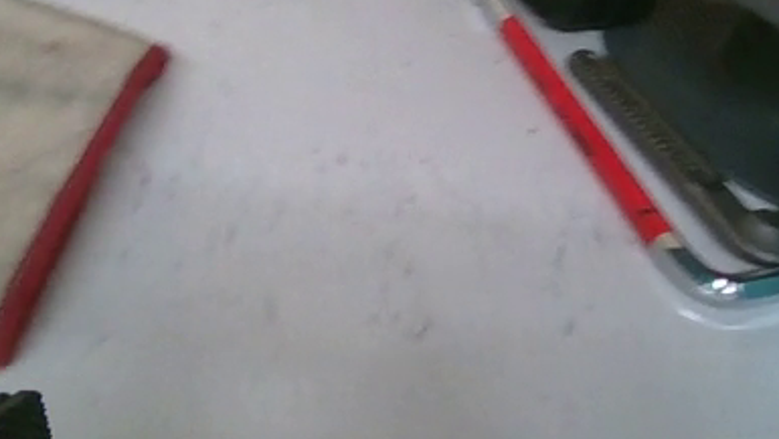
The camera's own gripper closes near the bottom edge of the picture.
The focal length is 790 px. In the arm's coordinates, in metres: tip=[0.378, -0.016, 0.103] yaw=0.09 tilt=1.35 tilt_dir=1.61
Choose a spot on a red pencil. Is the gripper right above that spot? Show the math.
Red pencil: at (571, 124)
Going straight down, the gripper lands: below the image
Error right in the image ≈ 0.082 m
Error up in the image ≈ 0.191 m
Image right, in the arm's axes = (cos(yaw), sin(yaw)) = (cos(0.09), sin(0.09)) = (0.996, 0.090)
Image up, in the arm's axes = (-sin(yaw), cos(yaw)) = (-0.090, 0.996)
Move = error right * image right + error up * image up = 0.082 * (0.996, 0.090) + 0.191 * (-0.090, 0.996) = (0.064, 0.198) m
Goal = tip + move = (0.378, -0.016) + (0.064, 0.198) = (0.442, 0.182) m
Distance to move = sqrt(0.064^2 + 0.198^2) = 0.208 m
Lined up (within 0.02 m)? 0.208 >= 0.02, so no
